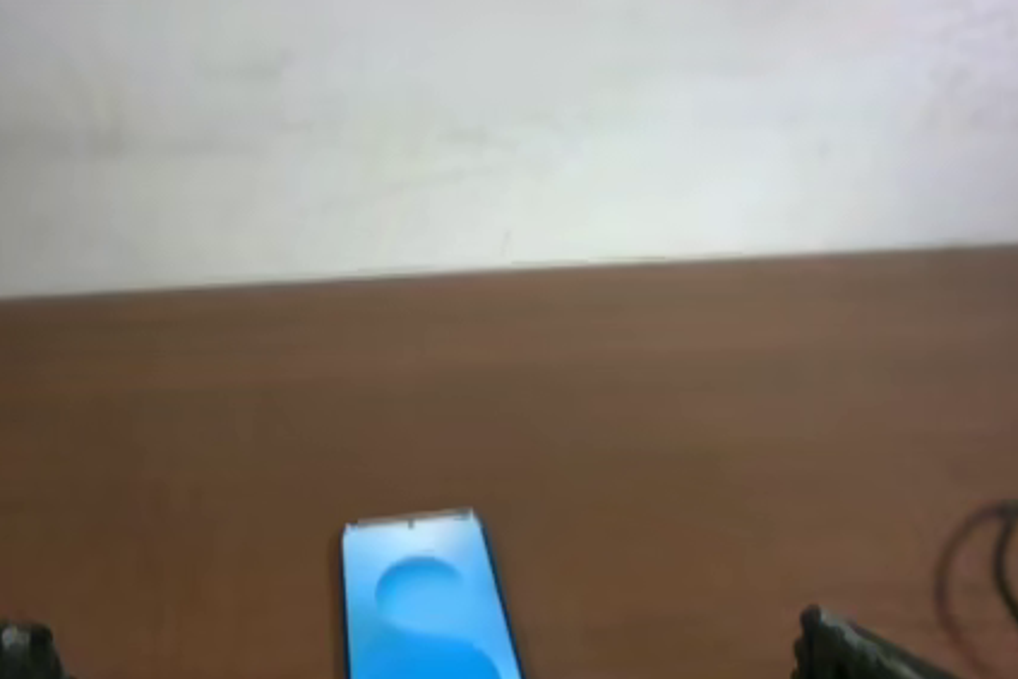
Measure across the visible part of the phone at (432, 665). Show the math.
True size ≈ 7.3 cm
Endpoints: (349, 670), (517, 660)
Apparent size = √((517 − 349)² + (670 − 660)²) = 168 px
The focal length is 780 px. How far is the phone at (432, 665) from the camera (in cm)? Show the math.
Depth = focal length × true size ÷ apparent size = 780 × 7.3 ÷ 168 = 33.9 cm
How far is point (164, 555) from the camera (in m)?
0.400
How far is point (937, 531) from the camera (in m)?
0.413
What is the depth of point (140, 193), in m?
0.598
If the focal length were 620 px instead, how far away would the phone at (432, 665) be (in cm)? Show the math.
Depth = focal length × true size ÷ apparent size = 620 × 7.3 ÷ 168 = 26.9 cm
